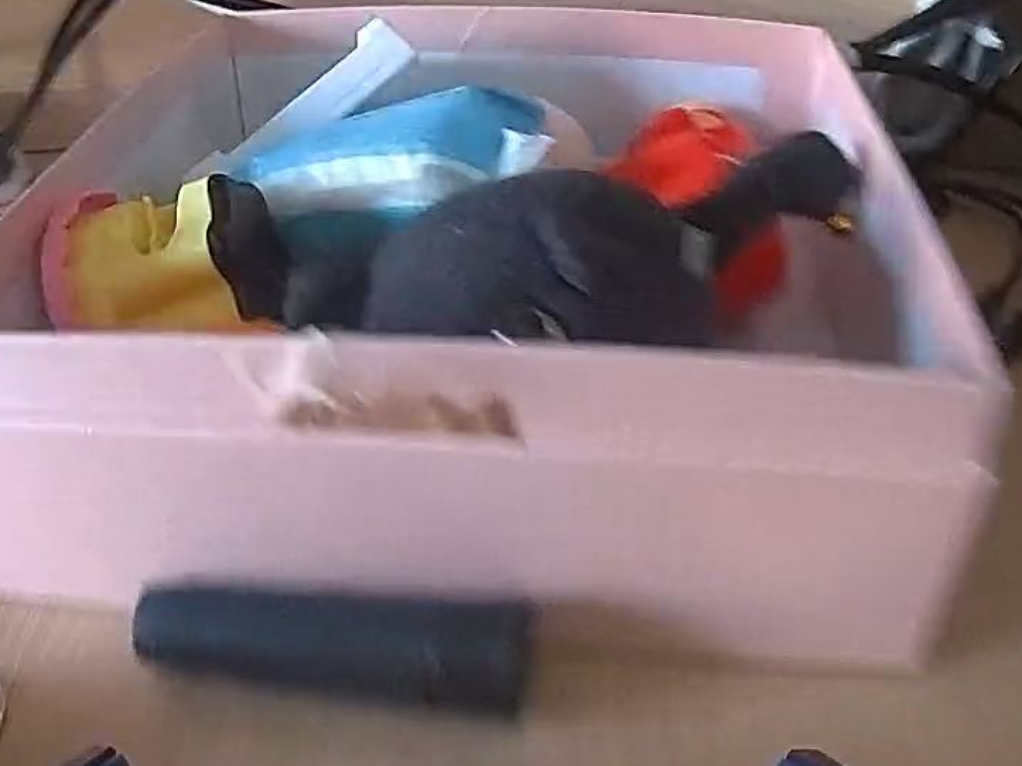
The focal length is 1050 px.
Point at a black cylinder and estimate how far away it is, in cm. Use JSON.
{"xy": [397, 649], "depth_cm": 17.6}
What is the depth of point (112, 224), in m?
0.218
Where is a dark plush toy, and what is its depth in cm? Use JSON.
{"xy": [554, 253], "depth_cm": 16.9}
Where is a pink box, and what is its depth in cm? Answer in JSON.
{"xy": [789, 495], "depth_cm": 15.6}
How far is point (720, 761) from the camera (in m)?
0.173
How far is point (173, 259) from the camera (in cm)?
21.0
